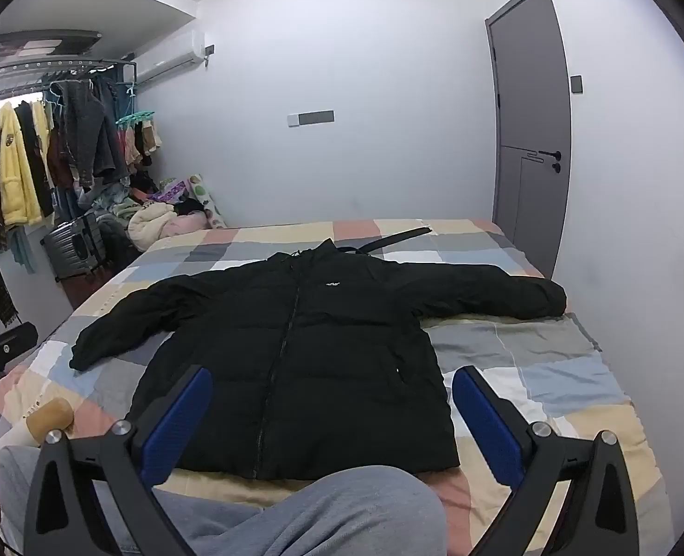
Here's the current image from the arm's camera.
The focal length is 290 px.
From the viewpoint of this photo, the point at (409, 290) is 0.65m away.
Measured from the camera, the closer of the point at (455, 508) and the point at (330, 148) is the point at (455, 508).
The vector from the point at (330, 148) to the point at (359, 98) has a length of 0.44m.
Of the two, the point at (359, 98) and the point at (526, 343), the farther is the point at (359, 98).
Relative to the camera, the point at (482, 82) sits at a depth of 1.59m.
